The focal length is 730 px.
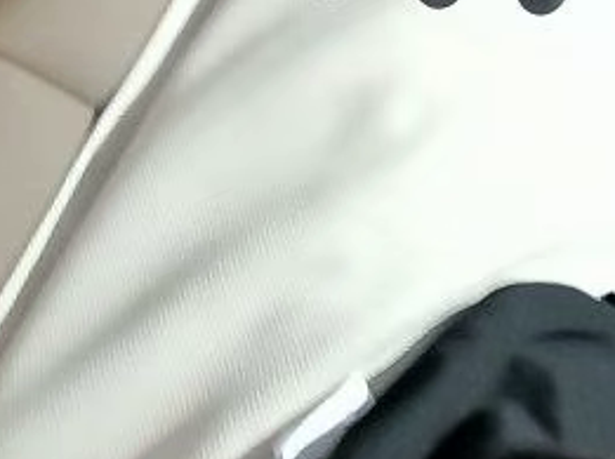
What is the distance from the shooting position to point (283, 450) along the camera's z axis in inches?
14.14

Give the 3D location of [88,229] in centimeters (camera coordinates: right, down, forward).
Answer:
(-11.0, -0.2, 43.3)

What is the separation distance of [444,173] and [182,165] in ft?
0.467

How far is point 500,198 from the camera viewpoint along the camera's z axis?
0.414m

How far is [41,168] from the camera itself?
452 millimetres

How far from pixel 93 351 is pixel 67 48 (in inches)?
7.00

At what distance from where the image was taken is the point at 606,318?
430 millimetres

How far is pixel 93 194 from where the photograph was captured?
44.6cm

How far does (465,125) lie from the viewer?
41.3cm

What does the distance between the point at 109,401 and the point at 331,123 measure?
0.173 m

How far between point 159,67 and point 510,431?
0.975 ft

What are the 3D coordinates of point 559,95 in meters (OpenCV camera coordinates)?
(0.161, -0.085, 0.444)

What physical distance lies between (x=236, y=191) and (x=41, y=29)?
0.153 meters

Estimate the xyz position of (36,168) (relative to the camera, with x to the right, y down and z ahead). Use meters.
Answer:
(-0.142, -0.036, 0.451)

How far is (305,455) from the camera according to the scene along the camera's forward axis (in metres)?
0.350

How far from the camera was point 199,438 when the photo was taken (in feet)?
1.228

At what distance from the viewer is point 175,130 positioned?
0.437 meters

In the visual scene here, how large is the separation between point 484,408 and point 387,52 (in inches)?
8.00
